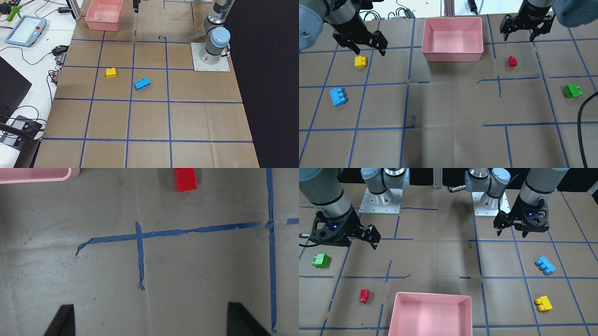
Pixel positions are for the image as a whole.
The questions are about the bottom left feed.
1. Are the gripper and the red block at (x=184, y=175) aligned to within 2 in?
No.
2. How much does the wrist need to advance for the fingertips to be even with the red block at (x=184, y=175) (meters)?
Roughly 0.259 m.
